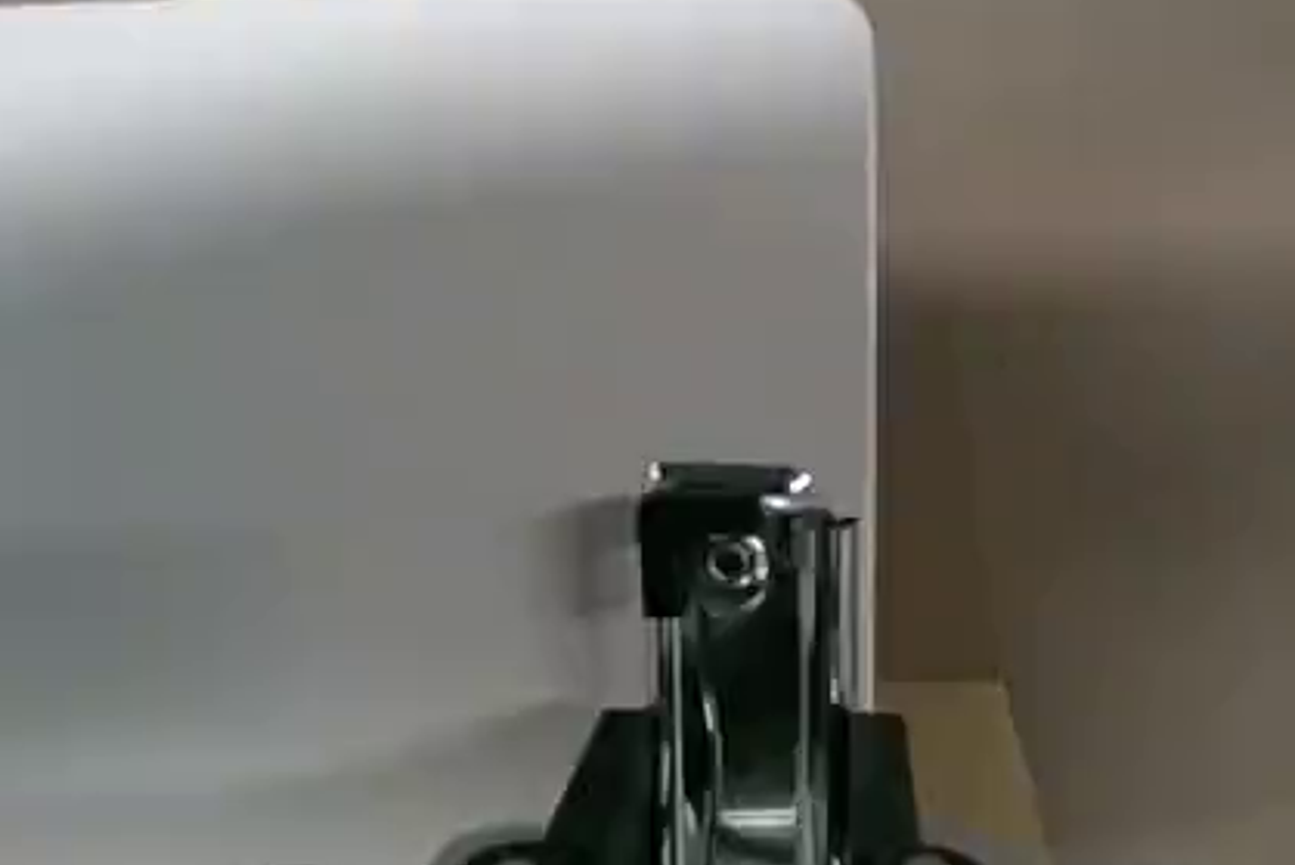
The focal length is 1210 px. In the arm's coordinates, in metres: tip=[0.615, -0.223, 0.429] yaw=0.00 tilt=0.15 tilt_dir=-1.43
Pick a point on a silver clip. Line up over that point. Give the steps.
Silver clip: at (735, 696)
Spot straight below the gripper: (756, 776)
Error right in the image ≈ -0.002 m
Error up in the image ≈ 0.016 m
Image right, in the arm's axes = (cos(yaw), sin(yaw)) = (cos(0.00), sin(0.00)) = (1.000, 0.000)
Image up, in the arm's axes = (-sin(yaw), cos(yaw)) = (0.000, 1.000)
Move = error right × image right + error up × image up = -0.002 × (1.000, 0.000) + 0.016 × (0.000, 1.000) = (-0.002, 0.016) m
Goal = tip + move = (0.615, -0.223) + (-0.002, 0.016) = (0.613, -0.207) m
Length of the move = √((-0.002)² + 0.016²) = 0.016 m
Lined up already (within 0.02 m)? 0.016 < 0.02, so yes
